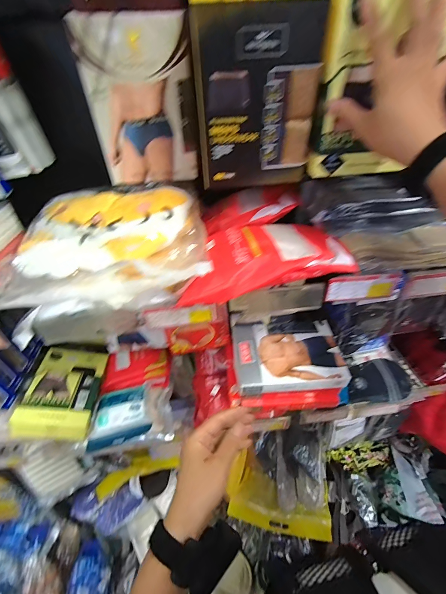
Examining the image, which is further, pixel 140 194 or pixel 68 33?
pixel 140 194

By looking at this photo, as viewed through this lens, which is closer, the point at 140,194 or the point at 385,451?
the point at 140,194

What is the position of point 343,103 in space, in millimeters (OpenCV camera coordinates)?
(133, -214, 315)

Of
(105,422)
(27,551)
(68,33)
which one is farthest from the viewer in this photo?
(27,551)

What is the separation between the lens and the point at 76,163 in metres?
0.569

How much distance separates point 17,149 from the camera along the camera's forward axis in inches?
17.47

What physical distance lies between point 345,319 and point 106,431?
0.522 m

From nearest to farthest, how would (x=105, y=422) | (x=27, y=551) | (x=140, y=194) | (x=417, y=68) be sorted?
(x=417, y=68), (x=140, y=194), (x=105, y=422), (x=27, y=551)

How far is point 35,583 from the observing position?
0.882m

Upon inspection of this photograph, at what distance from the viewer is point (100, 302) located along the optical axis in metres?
0.369

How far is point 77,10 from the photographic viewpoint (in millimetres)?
318

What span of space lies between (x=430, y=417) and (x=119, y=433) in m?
0.696

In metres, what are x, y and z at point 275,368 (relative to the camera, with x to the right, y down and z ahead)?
(0.095, 0.130, 0.518)

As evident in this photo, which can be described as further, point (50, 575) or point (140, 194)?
point (50, 575)

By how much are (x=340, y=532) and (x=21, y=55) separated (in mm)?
1295

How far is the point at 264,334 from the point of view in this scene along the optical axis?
57.3 centimetres

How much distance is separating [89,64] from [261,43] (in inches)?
8.34

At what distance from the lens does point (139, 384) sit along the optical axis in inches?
25.33

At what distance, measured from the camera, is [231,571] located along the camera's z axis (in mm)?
848

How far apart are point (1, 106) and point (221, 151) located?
0.350 meters

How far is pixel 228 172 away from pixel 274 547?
1013 mm

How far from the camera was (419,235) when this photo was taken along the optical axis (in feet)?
1.256

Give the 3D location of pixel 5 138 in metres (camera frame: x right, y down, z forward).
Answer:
(-0.323, -0.236, 0.423)
